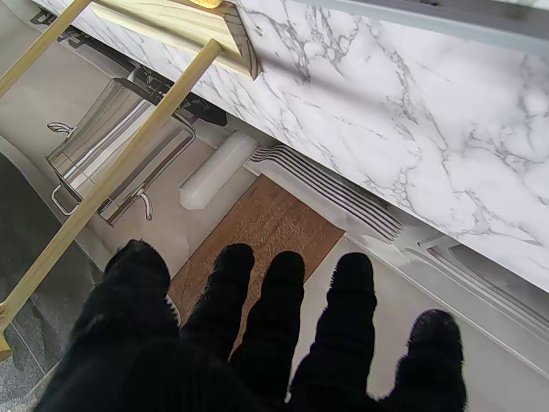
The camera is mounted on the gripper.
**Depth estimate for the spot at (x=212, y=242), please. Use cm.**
Depth: 47.5 cm.

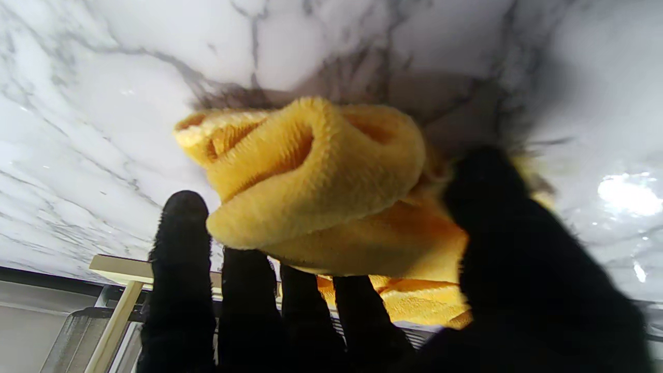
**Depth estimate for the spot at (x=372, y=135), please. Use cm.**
Depth: 7.0 cm.

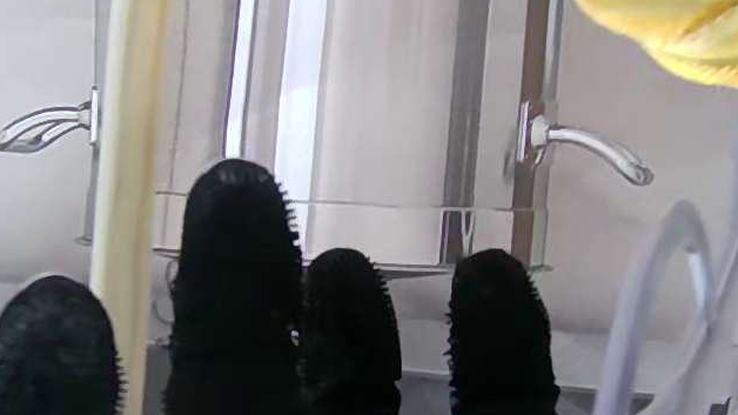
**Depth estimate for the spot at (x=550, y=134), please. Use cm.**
Depth: 35.8 cm.

